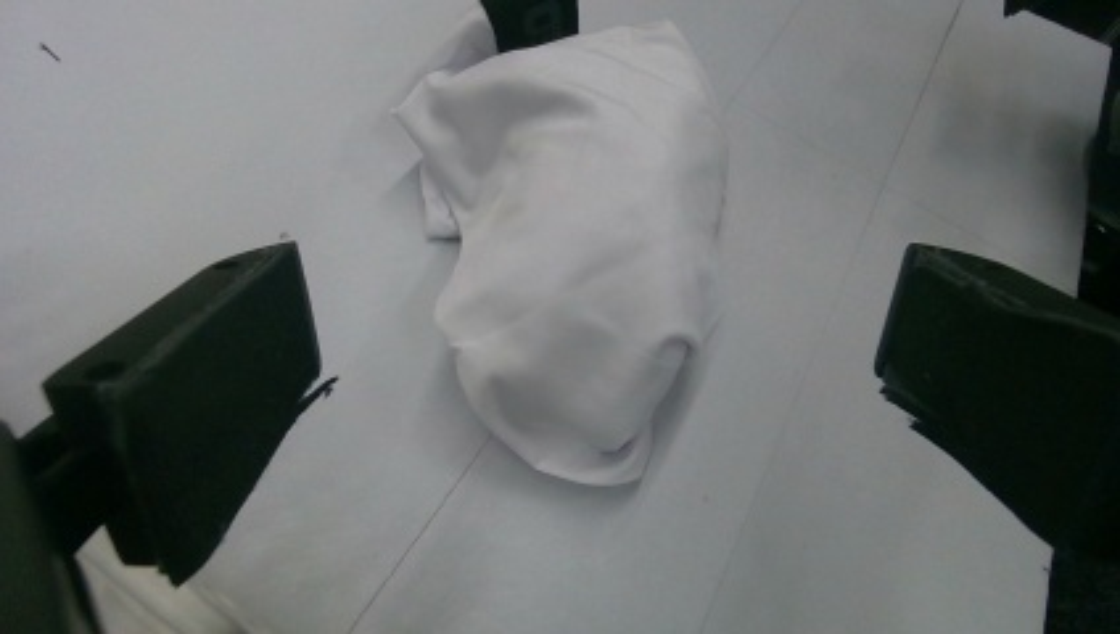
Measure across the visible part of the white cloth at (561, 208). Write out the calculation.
Actual size: about 15.2 cm
Edge pixels: (561, 40), (561, 476)
Size in the image = 476 - 40 = 436 px
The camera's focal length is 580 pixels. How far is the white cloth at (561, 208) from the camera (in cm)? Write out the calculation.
Distance = focal length * actual size / size in the image = 580 * 15.2 / 436 = 20.2 cm
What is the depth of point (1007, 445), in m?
0.070
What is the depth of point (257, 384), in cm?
7.3
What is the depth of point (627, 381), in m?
0.167
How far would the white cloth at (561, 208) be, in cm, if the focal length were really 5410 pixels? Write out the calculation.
Distance = focal length * actual size / size in the image = 5410 * 15.2 / 436 = 188.6 cm
